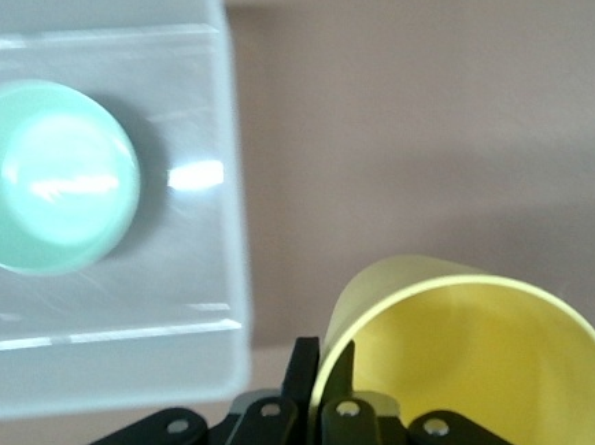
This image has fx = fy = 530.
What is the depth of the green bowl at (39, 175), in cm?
34.2
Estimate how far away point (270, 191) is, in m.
0.38
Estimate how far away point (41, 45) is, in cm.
36.7
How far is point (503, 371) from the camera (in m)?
0.19
